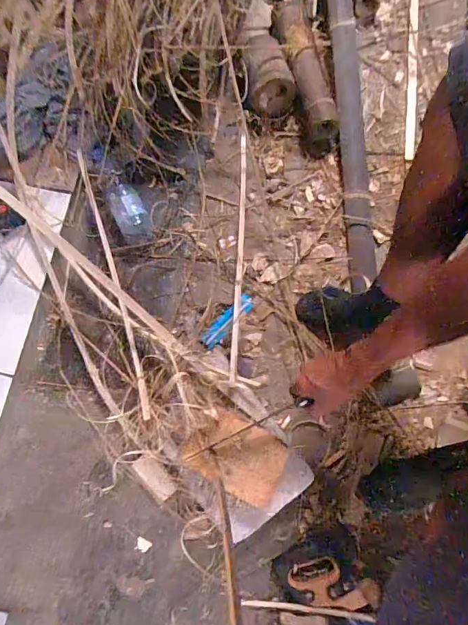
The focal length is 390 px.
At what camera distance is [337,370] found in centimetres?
81.4

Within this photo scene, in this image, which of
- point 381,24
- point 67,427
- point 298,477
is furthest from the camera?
point 381,24

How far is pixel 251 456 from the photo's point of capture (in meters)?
0.666

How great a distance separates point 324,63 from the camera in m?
0.927

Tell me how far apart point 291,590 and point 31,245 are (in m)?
0.845

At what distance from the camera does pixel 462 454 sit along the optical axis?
0.763 metres

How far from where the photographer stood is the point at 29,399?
79.5 centimetres

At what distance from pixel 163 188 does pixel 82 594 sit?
0.840 metres

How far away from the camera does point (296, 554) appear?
2.407 feet

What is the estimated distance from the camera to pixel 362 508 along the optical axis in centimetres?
74.9

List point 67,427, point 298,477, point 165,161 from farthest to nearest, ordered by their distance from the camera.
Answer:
point 165,161
point 67,427
point 298,477

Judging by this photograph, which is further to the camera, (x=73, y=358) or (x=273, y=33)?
(x=273, y=33)

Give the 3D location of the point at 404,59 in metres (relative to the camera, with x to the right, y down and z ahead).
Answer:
(0.413, -0.613, 0.973)

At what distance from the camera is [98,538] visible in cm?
75.5

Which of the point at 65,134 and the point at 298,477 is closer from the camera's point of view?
the point at 298,477

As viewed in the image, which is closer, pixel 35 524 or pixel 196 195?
pixel 35 524

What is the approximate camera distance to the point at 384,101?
0.936 m

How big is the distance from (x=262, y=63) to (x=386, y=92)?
0.310 m

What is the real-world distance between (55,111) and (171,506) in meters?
0.858

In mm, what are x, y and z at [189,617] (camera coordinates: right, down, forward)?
(-84, 577, 730)

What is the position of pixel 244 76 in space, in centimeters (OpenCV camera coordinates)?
(2.2, -50.9, 85.9)

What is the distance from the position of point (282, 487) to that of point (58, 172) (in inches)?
31.05

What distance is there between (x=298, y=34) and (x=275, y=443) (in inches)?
35.26
